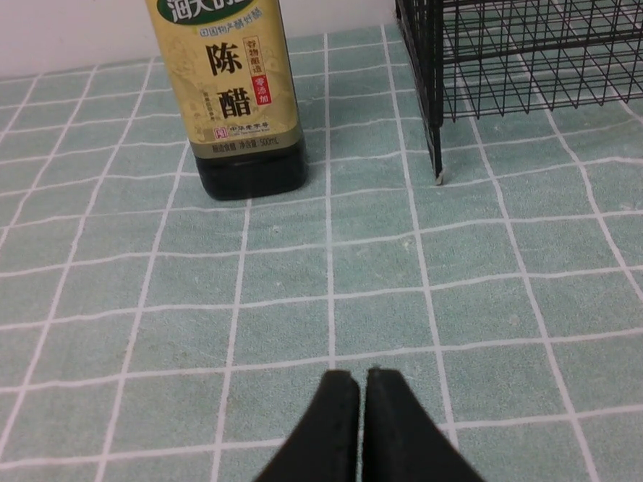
How far is it from the surface at 403,287 over to the surface at 263,19 (cm)? No need to be exact. 15 cm
What's the spatial distance between the surface at 566,450 and the surface at 69,51 (cm)? No need to be exact. 48 cm
Please give distance of the surface at 84,353 from the surface at 54,412. (in cm) No need to be exact. 3 cm
Is the surface at 403,287 in excess of 50 cm from the lens? No
